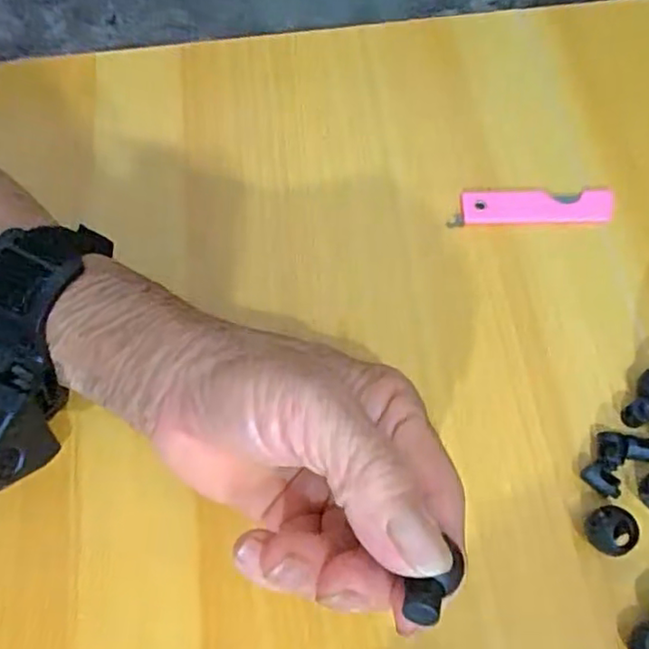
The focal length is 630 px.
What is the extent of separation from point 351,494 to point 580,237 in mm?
190

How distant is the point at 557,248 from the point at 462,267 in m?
0.05

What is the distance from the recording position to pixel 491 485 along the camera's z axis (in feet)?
0.82

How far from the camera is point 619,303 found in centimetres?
28.4

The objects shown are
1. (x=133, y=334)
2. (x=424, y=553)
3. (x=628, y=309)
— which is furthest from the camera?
(x=628, y=309)

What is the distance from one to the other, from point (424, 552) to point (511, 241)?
17.7cm

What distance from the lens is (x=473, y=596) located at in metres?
0.24

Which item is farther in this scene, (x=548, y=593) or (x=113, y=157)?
(x=113, y=157)

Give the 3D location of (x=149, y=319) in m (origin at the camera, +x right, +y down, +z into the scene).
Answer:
(-0.060, -0.002, 0.215)

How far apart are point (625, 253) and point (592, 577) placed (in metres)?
0.14

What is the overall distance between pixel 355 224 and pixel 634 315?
13.4cm

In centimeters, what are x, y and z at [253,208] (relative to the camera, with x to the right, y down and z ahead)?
(-3.5, -5.8, 31.3)

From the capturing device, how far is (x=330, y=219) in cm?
31.2

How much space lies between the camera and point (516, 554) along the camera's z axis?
245 mm

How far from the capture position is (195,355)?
0.20 meters

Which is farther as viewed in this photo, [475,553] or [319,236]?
[319,236]

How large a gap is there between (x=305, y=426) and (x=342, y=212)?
16.0 cm

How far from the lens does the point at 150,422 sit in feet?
0.71

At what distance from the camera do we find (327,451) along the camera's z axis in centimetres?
17.7

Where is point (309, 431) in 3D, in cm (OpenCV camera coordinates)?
(-0.4, 3.0, 17.7)

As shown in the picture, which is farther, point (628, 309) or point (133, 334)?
point (628, 309)

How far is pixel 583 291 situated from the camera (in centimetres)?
28.5

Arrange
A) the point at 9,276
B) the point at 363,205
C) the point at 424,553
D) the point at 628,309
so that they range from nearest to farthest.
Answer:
the point at 424,553, the point at 9,276, the point at 628,309, the point at 363,205
